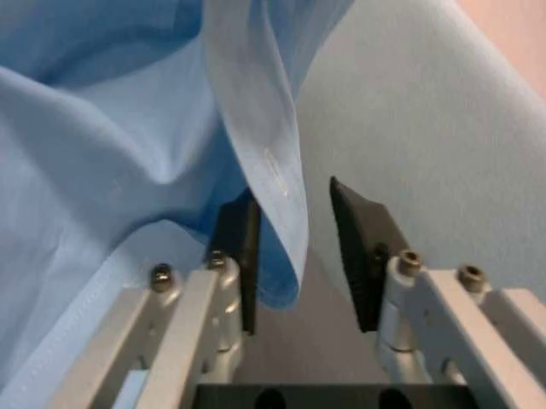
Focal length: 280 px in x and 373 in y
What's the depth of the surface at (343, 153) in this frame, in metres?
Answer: Approx. 0.474 m.
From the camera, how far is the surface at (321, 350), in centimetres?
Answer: Approx. 37.2 cm.
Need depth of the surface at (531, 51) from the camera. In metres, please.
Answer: Approx. 0.457 m.
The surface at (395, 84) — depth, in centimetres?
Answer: Approx. 43.9 cm.
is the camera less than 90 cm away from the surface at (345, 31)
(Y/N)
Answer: Y.
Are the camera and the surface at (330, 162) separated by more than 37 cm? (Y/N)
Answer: Y.
